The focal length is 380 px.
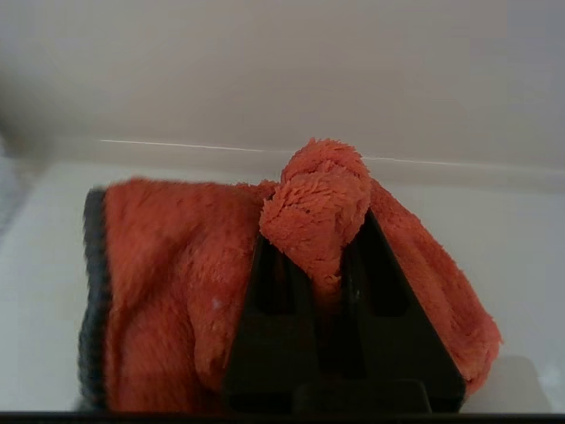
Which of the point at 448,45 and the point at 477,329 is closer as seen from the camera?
the point at 477,329

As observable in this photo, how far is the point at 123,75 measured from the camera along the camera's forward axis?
17.4cm

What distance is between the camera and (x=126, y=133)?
197mm

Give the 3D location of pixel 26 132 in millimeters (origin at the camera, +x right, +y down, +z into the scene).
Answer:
(-132, -41, 197)

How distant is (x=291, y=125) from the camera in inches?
7.61

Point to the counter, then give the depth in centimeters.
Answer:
(552, 264), 15.6 centimeters

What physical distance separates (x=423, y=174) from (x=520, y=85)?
5.9cm

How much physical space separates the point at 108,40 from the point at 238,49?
55 mm

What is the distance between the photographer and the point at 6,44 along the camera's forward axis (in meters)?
0.163

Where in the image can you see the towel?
[170,283]

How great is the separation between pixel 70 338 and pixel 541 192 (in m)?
0.209

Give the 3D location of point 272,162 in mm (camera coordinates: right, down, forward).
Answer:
(-5, -25, 196)

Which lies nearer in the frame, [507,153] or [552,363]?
[552,363]

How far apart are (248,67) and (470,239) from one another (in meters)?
0.122

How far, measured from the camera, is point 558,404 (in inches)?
5.33

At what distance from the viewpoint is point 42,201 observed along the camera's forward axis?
0.172m

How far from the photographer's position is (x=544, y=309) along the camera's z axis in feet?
0.479

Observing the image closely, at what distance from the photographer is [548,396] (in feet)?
0.448
